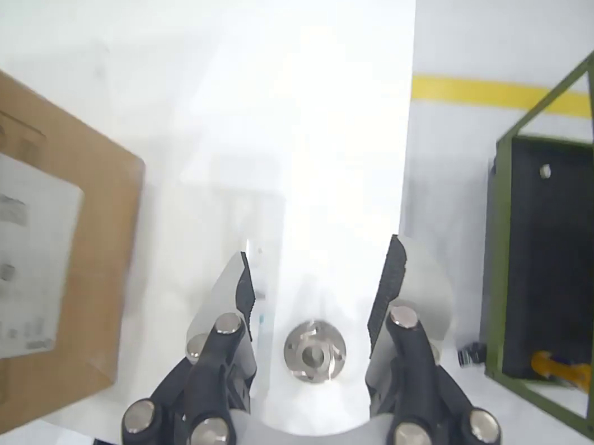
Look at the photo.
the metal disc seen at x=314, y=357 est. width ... 5.7 centimetres
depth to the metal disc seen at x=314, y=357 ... 24.3 centimetres
